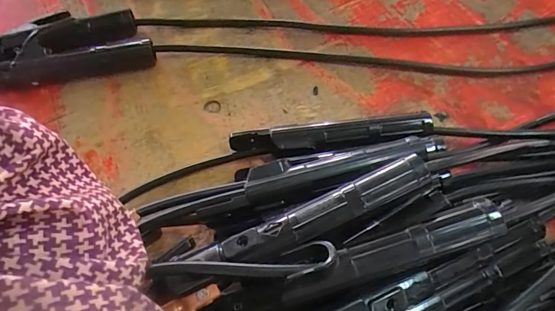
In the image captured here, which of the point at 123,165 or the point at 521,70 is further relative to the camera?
the point at 521,70

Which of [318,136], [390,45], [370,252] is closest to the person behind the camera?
[370,252]

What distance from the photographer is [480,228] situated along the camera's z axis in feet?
0.866

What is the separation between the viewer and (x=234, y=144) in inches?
15.18

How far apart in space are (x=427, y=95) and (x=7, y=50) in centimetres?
48.6

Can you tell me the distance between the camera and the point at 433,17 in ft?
1.589

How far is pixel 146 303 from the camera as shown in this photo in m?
0.222

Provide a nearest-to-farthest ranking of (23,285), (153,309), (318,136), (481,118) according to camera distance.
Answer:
1. (23,285)
2. (153,309)
3. (318,136)
4. (481,118)

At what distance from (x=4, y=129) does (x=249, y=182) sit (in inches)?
6.48

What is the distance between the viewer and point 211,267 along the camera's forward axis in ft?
0.823

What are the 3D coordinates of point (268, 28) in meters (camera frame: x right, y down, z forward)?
(-0.012, -0.156, 0.479)

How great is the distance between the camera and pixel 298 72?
0.446 m

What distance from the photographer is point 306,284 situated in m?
0.246

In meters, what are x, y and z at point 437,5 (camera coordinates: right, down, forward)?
(0.199, -0.187, 0.495)

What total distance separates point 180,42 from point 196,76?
5.8 centimetres

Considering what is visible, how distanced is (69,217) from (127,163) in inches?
7.12

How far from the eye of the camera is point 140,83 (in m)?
0.448

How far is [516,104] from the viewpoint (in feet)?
1.370

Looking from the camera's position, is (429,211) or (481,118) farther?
(481,118)

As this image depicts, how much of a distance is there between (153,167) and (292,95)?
16.6 cm

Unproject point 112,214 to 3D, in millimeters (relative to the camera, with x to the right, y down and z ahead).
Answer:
(-108, 39, 252)

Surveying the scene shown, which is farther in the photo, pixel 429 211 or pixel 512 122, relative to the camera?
pixel 512 122

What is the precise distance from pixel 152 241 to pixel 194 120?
13.5cm
